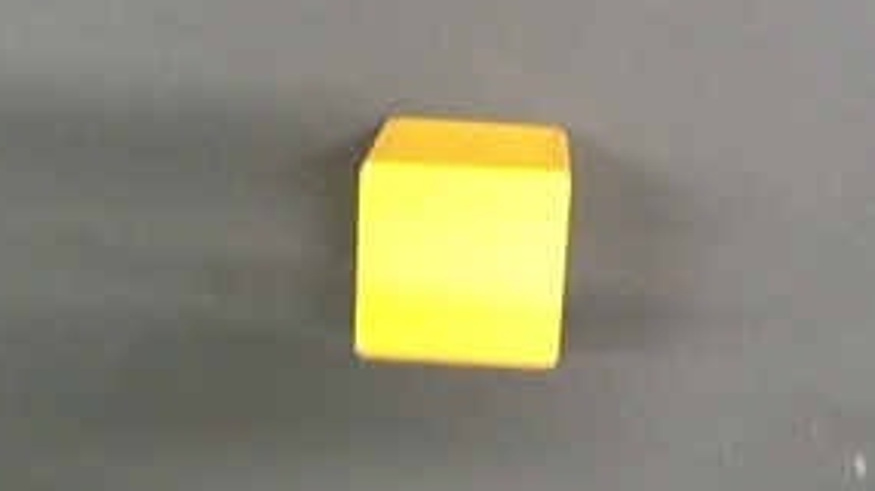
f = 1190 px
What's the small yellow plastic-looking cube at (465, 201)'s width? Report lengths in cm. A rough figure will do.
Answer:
5 centimeters
